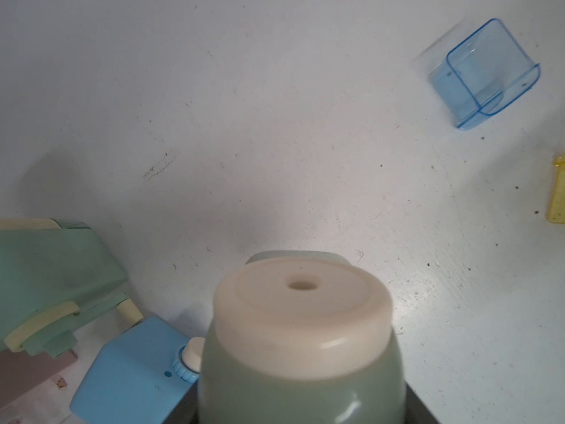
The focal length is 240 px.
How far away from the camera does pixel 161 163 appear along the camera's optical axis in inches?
8.73

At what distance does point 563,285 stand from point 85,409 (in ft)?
1.298

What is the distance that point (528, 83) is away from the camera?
216 mm

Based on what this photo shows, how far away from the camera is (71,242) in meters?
0.182

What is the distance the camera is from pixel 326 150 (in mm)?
219

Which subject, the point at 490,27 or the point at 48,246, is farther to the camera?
the point at 490,27

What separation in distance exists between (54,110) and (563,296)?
1.604ft

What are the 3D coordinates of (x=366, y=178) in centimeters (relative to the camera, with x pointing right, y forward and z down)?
(7.7, 21.6, -2.7)

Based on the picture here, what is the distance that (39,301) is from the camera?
0.450ft

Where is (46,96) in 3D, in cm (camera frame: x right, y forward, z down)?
(-21.3, 22.8, -9.6)

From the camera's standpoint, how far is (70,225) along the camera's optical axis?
0.653 feet

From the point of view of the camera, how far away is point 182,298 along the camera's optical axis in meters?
0.214

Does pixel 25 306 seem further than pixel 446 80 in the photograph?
No

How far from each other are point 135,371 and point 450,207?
0.277 metres

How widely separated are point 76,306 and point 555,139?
0.405 metres

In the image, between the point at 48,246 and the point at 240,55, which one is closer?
the point at 48,246

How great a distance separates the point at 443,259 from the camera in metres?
0.210
